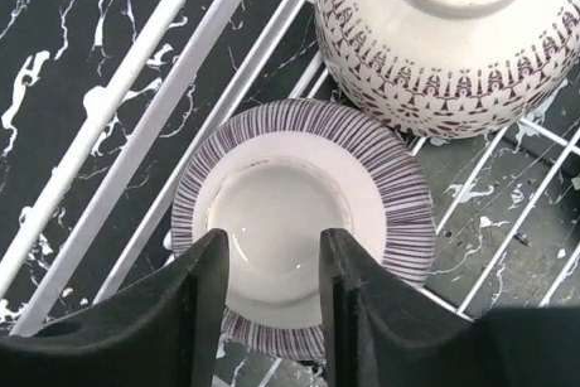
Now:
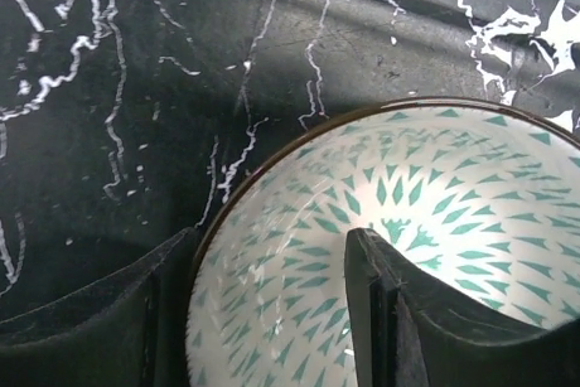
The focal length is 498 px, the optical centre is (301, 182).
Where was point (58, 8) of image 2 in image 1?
out of view
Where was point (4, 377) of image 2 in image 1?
on the gripper
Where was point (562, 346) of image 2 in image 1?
on the gripper
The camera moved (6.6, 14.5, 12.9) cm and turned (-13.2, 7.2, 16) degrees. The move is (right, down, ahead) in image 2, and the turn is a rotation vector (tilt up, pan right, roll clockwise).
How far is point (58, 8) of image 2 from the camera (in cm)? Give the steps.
Match in image 1: out of view, so can't triangulate
Depth by eye ≈ 15.8 cm
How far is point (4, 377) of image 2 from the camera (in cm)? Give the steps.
Match in image 1: it moves with the camera, so can't triangulate
Depth by eye ≈ 4.7 cm
